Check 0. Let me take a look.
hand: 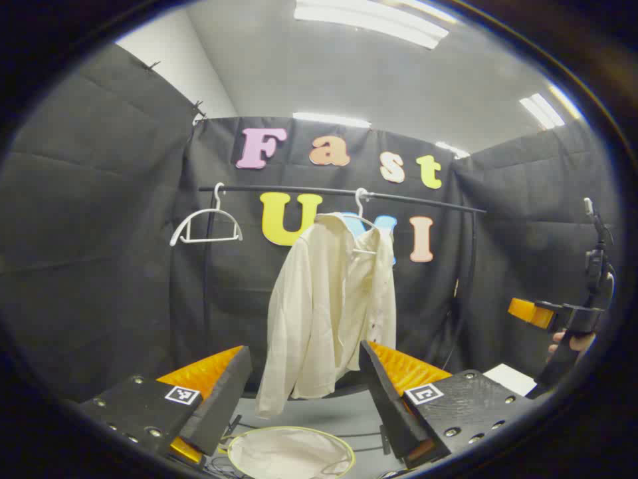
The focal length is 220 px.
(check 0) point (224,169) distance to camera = 44.3 in
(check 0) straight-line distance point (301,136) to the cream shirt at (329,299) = 44.5 in
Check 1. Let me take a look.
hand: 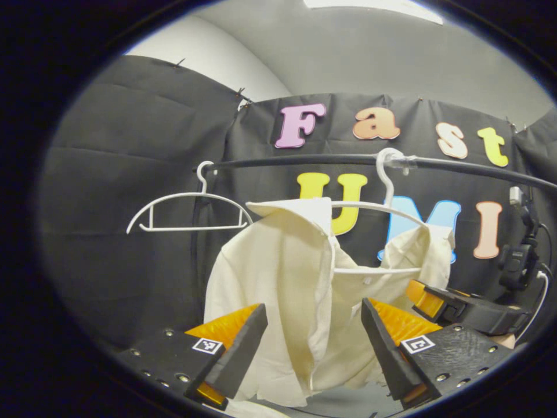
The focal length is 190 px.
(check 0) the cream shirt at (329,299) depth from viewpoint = 21.1 in
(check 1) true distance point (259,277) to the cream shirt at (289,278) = 1.4 in
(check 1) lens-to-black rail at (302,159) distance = 12.4 in
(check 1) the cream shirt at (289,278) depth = 8.0 in
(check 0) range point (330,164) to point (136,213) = 44.5 in
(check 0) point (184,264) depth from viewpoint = 40.9 in
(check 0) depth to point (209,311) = 41.5 in
